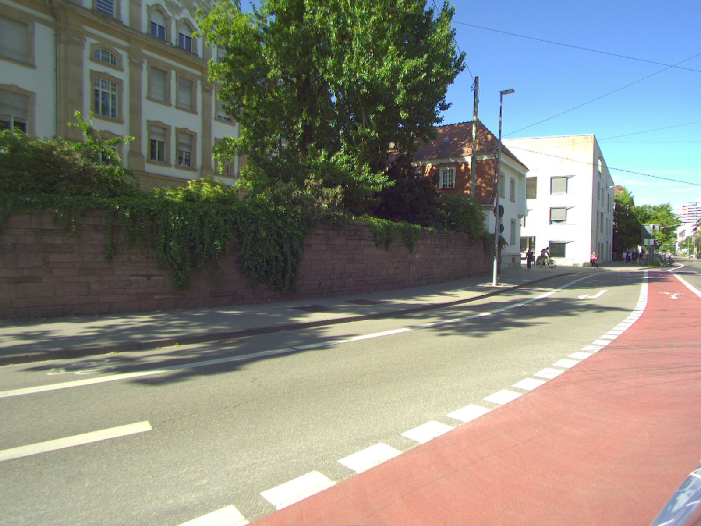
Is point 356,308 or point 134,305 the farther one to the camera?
point 356,308

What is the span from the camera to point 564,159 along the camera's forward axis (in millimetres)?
47108

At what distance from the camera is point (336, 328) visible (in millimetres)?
9118

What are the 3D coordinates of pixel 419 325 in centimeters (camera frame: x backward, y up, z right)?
(-949, -132, 151)

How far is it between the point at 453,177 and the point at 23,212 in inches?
1054

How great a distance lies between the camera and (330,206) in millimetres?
13399

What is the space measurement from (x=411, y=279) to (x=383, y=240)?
286 centimetres

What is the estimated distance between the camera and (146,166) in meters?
31.0

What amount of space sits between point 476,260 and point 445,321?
15.1 m

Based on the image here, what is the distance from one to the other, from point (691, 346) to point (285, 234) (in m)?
9.10

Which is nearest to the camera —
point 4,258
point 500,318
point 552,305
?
point 4,258

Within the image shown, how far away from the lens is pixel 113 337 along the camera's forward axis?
753 cm

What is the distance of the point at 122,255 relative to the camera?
32.2ft

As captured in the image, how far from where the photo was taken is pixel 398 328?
29.9 ft

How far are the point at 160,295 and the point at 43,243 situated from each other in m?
2.53

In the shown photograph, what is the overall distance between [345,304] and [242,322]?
11.6 feet

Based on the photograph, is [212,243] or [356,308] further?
[356,308]

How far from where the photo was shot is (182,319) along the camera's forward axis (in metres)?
9.18

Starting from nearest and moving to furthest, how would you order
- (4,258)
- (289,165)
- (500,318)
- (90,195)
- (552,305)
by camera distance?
1. (4,258)
2. (90,195)
3. (500,318)
4. (552,305)
5. (289,165)

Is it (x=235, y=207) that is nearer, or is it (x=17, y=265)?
(x=17, y=265)

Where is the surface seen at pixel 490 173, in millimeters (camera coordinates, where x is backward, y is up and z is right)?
(-29355, 5862, 9464)

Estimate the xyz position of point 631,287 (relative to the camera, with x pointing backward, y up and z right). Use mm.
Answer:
(-18940, -1040, 12318)

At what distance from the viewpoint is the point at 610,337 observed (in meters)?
8.05
